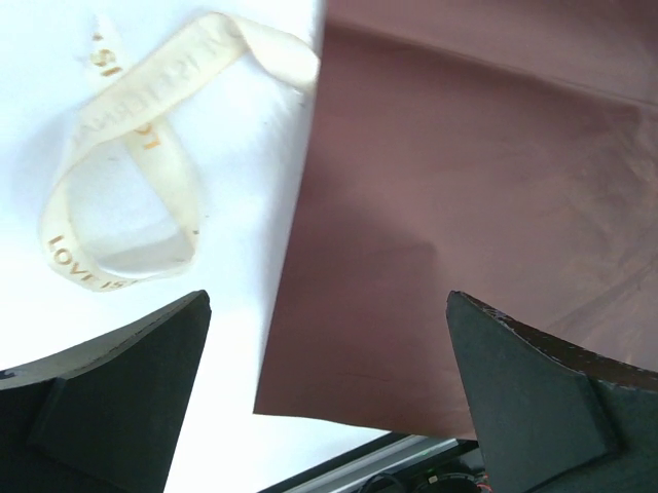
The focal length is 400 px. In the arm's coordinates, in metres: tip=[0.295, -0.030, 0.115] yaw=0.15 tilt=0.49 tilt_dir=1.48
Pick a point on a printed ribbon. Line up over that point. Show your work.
Printed ribbon: at (136, 97)
Going straight down, the gripper lands at: (308, 216)
Gap right in the picture: about -0.084 m
Gap up in the picture: about 0.068 m
Picture right, in the arm's axes = (cos(yaw), sin(yaw)) = (cos(0.15), sin(0.15)) = (0.989, 0.149)
Picture up, in the arm's axes = (-sin(yaw), cos(yaw)) = (-0.149, 0.989)
Move = gap right * picture right + gap up * picture up = -0.084 * (0.989, 0.149) + 0.068 * (-0.149, 0.989) = (-0.093, 0.055) m
Goal = tip + move = (0.295, -0.030) + (-0.093, 0.055) = (0.202, 0.025) m
Distance to move = sqrt((-0.093)^2 + 0.055^2) = 0.108 m
Lined up to begin with (within 0.02 m)? 0.108 >= 0.02, so no
